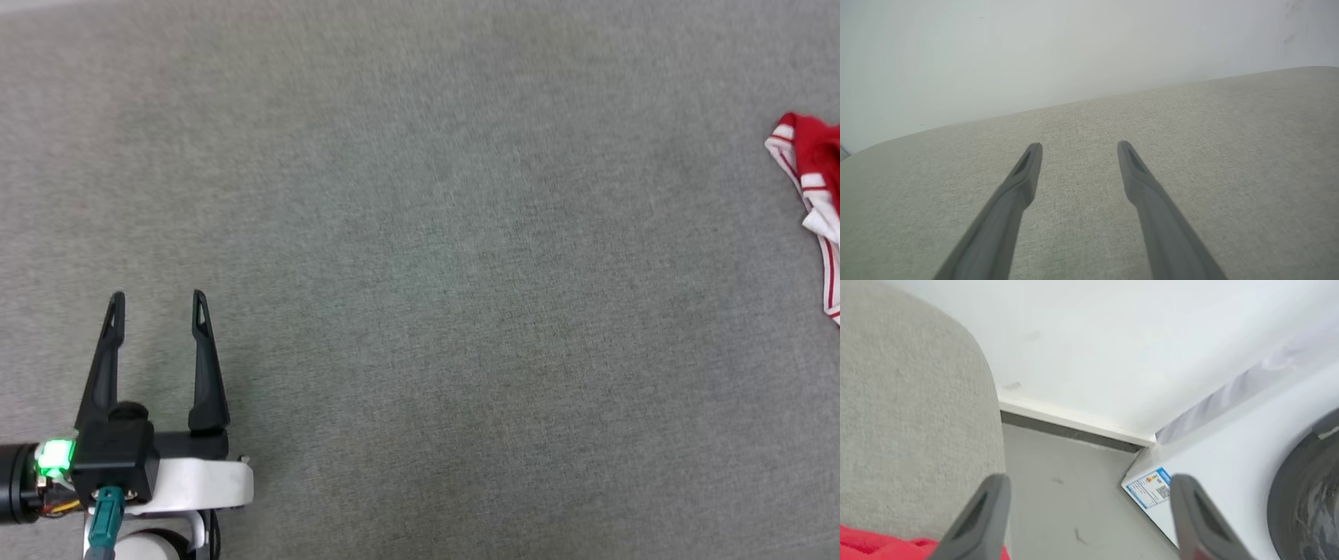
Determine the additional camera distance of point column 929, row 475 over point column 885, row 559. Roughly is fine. 51 mm.
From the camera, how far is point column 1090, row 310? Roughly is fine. 553 mm.
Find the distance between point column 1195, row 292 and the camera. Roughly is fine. 554 mm.
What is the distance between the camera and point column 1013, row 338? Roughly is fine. 573 mm.
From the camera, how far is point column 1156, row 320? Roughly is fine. 583 mm.
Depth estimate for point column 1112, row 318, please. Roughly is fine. 570 mm.
